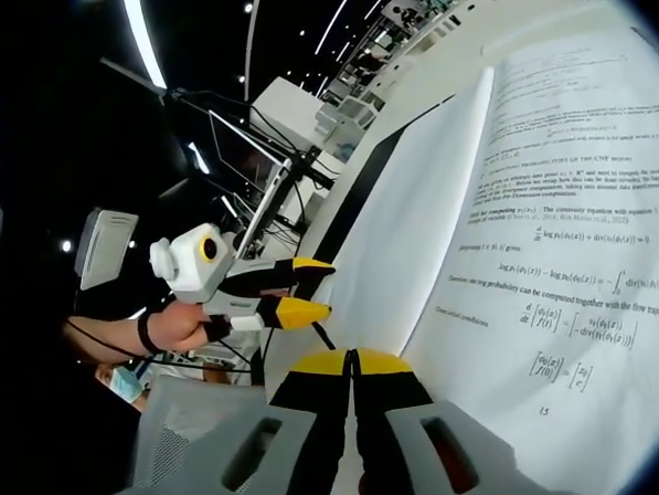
For this image, determine the depth of pixel (337, 67). Give it in millimetres.
4251
Along the optical axis, what's the offset from pixel (510, 231) to pixel (425, 101)? Give it in millimetres.
229
From this vantage point, how far off is pixel (528, 255)? Give it in millimetres.
66
quick q: pixel (408, 172) under 130 millimetres from the cam?
No
What's the z-distance of pixel (502, 231) from the camera? Give it in millimetres.
83
Depth of pixel (193, 380) from the viewer? Give it in millimetres.
259
Between pixel (528, 255) and pixel (502, 231), how far is it? Give it in millimetres.
20
